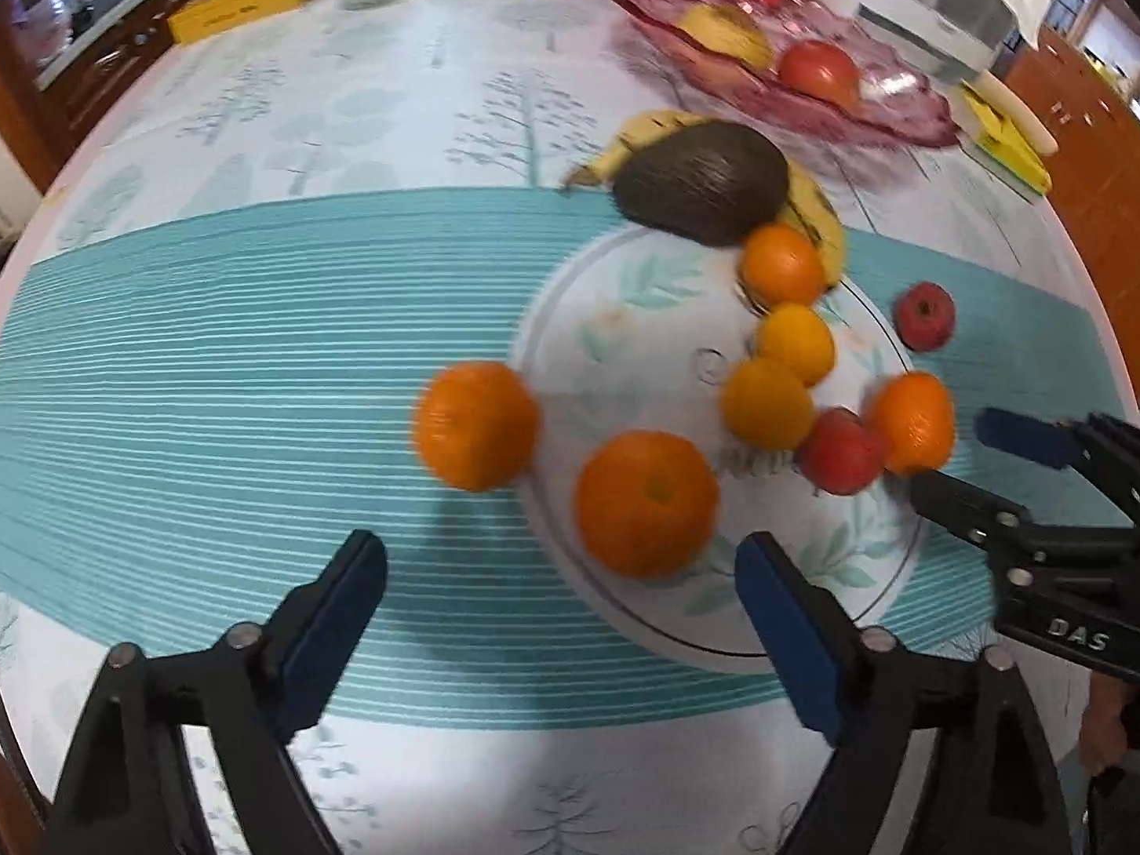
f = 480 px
Suppose the orange at (646, 501) doesn't move. Would the white floral plate at (620, 315) have to travel farther from the camera or closer to the camera to reach it? closer
Quick check: is the orange at (646, 501) narrow enough for fingers that open to 0.02 m? Yes or no? no
